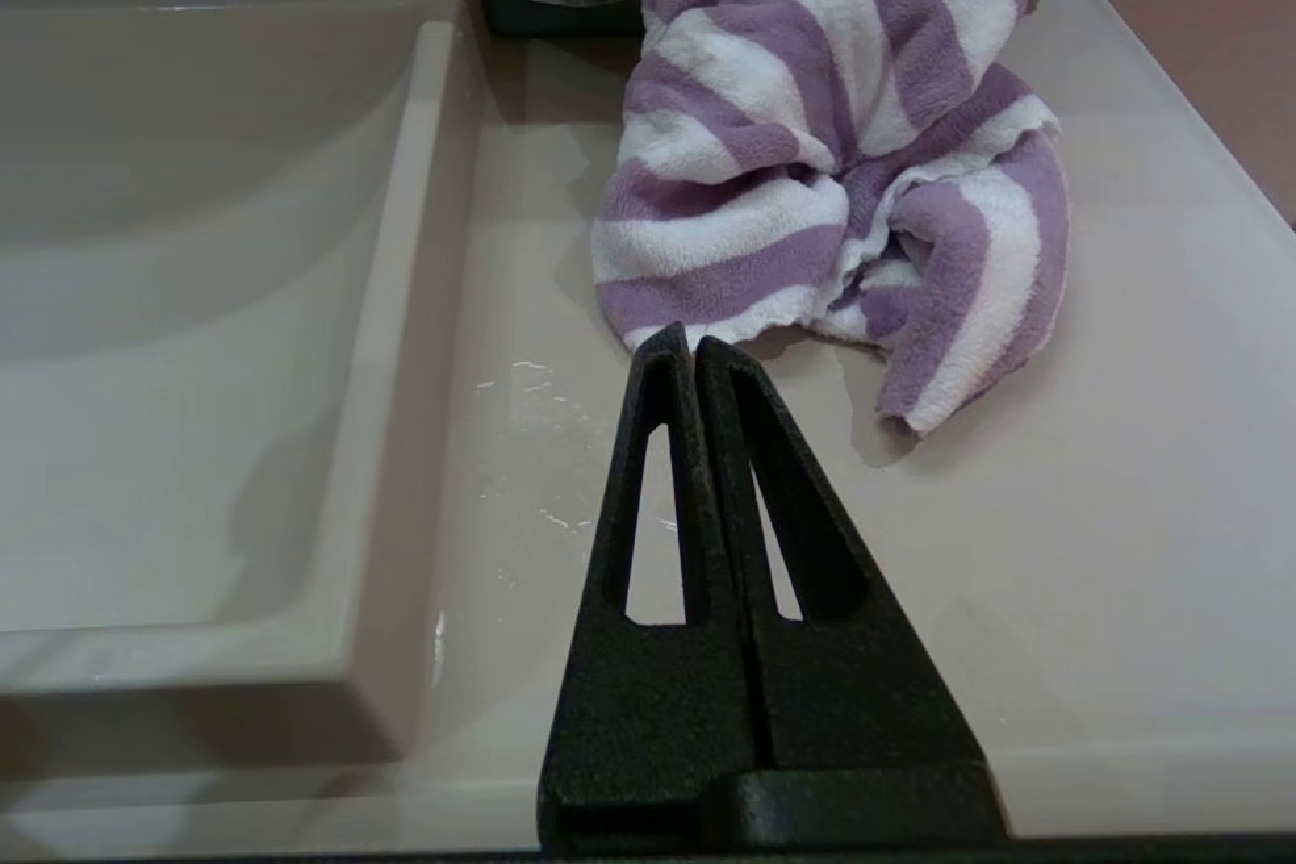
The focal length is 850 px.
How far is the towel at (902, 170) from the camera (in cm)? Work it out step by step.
Real size ≈ 16.7 cm
Endpoints: (622, 113), (1067, 205)
Size in the image = √((1067 − 622)² + (205 − 113)²) = 454 px
Distance from the camera = focal length × real size ÷ size in the image = 850 × 16.7 ÷ 454 = 31.3 cm
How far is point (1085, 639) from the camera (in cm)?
24.8
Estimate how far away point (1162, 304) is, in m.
0.327
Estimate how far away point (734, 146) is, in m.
0.295
